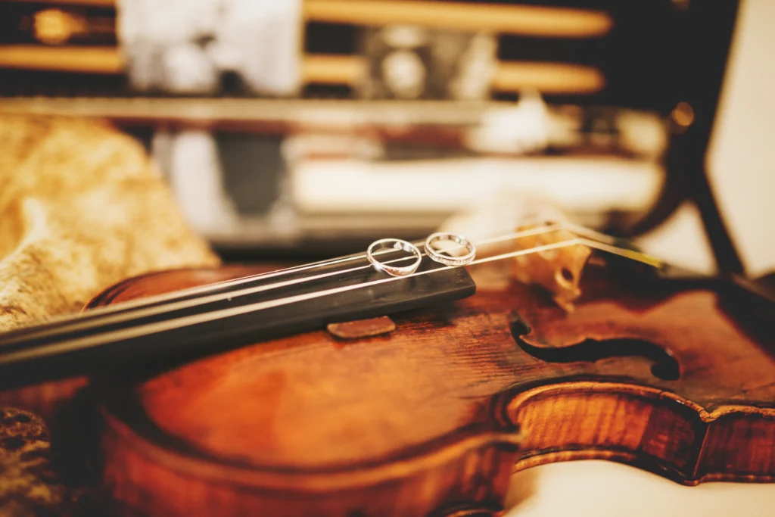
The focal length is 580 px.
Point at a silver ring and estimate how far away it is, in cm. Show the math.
Pixel: (397, 247)
Opposite edges: (365, 250), (421, 261)
Size in the image = √((421 − 365)² + (261 − 250)²) = 57 px
True size ≈ 1.9 cm
Depth = focal length × true size ÷ size in the image = 580 × 1.9 ÷ 57 = 19.3 cm
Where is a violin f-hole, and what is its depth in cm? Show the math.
Pixel: (602, 352)
Opposite edges: (515, 340), (677, 362)
Size in the image = √((677 − 515)² + (362 − 340)²) = 163 px
True size ≈ 5.9 cm
Depth = focal length × true size ÷ size in the image = 580 × 5.9 ÷ 163 = 21.0 cm
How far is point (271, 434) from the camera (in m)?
0.143
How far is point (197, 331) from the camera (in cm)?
15.9
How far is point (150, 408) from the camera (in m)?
0.146
